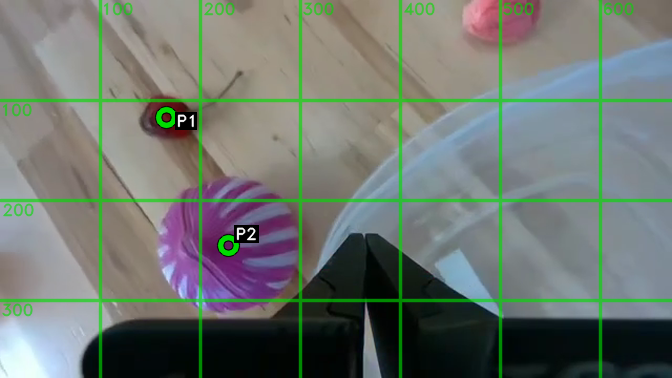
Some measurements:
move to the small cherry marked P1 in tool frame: 9.1 cm to the left, 3.4 cm up, 6.3 cm forward
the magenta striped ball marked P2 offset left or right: 4.9 cm to the left
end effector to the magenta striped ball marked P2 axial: 1.0 cm
